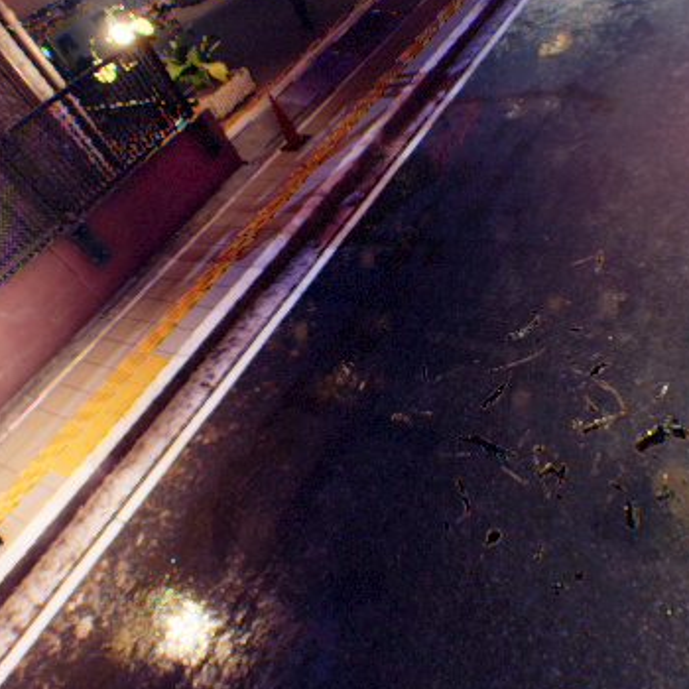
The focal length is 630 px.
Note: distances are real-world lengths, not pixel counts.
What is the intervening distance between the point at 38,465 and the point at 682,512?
5.97 meters

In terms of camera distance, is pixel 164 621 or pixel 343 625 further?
pixel 164 621

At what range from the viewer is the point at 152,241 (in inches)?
351

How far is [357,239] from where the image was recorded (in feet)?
25.0

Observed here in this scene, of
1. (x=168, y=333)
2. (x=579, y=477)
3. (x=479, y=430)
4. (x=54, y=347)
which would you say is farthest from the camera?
(x=54, y=347)

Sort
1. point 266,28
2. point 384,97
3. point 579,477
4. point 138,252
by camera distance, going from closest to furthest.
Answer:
point 579,477 < point 138,252 < point 384,97 < point 266,28

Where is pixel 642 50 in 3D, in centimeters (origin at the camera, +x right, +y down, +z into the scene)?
(401, -396, 782)

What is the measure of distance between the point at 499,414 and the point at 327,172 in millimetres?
4923

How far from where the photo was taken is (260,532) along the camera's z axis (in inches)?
208

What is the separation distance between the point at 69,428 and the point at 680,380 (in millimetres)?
5933

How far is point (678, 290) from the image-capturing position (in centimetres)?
498

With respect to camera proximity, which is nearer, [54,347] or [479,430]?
[479,430]

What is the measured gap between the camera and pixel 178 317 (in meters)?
7.67

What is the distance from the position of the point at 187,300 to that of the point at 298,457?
305 cm

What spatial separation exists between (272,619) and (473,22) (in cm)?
973

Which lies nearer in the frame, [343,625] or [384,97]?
[343,625]

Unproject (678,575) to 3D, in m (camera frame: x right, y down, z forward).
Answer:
(2.02, 1.39, 3.61)

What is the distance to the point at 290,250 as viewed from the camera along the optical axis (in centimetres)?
789

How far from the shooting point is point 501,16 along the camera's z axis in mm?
10480

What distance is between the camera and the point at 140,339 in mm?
7689

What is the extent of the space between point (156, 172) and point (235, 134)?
202cm

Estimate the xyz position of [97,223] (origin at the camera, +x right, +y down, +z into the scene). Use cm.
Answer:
(-300, -153, 831)

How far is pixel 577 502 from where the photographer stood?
4195 millimetres
